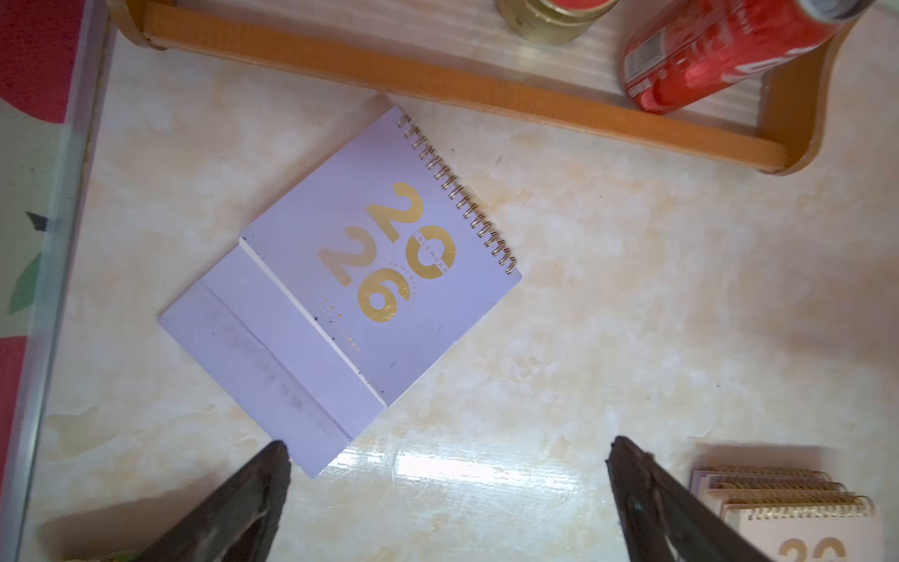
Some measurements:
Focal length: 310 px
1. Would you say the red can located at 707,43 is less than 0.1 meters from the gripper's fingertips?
no
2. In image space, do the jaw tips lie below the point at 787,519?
no
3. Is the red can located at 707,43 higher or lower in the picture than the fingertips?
higher
